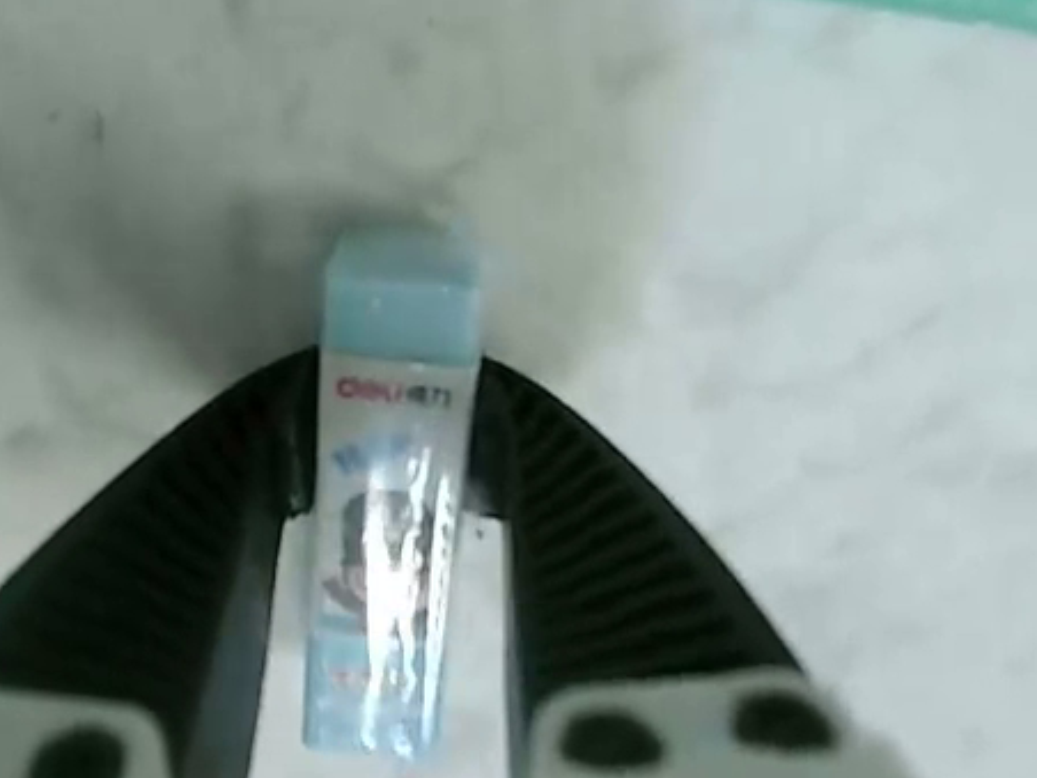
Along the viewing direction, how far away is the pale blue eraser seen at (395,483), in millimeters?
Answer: Approx. 119 mm.
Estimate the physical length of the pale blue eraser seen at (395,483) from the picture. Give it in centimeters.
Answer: Approx. 7 cm.
